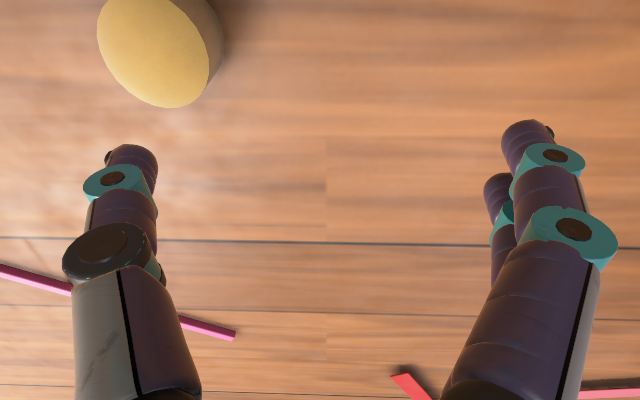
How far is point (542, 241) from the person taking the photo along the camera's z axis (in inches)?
2.63

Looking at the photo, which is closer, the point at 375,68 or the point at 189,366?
the point at 189,366

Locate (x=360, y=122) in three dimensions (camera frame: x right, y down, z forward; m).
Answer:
(0.033, -0.063, 0.285)

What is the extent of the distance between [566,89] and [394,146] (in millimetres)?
131

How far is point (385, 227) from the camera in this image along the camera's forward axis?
0.359 m

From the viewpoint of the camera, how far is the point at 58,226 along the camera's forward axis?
1.230 feet

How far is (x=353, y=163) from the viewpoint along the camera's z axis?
31.0 centimetres

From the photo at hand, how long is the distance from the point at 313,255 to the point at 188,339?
26.7cm

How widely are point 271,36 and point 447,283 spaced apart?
325 millimetres

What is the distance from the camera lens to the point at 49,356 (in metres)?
0.568

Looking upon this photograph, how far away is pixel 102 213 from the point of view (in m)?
0.088

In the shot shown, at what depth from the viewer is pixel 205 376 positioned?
0.594m

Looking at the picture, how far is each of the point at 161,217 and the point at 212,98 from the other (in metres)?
0.151

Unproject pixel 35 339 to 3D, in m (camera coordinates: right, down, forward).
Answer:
(-0.430, 0.211, 0.534)

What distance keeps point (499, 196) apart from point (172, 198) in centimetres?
30.7

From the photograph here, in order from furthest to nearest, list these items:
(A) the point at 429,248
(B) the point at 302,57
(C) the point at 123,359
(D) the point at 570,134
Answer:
1. (A) the point at 429,248
2. (D) the point at 570,134
3. (B) the point at 302,57
4. (C) the point at 123,359

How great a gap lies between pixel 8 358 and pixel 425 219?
2.290 ft

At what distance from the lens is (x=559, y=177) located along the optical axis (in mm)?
81

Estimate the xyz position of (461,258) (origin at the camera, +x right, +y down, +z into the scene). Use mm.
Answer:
(154, 64, 384)

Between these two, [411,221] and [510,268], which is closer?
[510,268]

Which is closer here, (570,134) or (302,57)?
(302,57)

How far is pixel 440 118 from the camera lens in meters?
0.280

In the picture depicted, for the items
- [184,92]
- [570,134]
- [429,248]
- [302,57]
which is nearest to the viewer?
[184,92]
